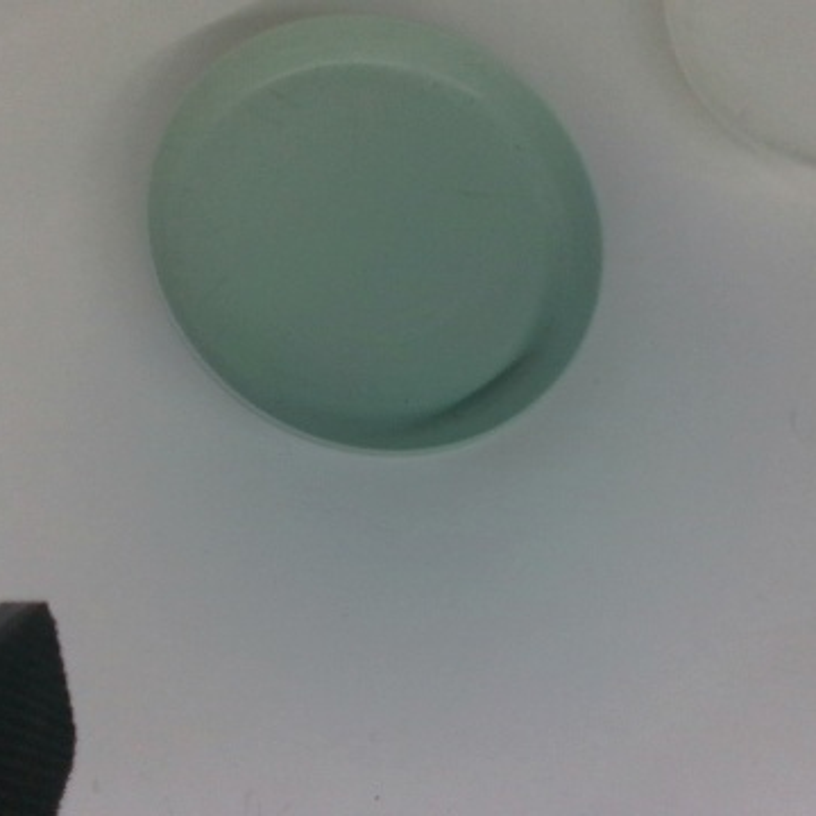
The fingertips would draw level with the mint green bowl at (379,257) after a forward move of 327 millimeters.
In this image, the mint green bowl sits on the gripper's left.
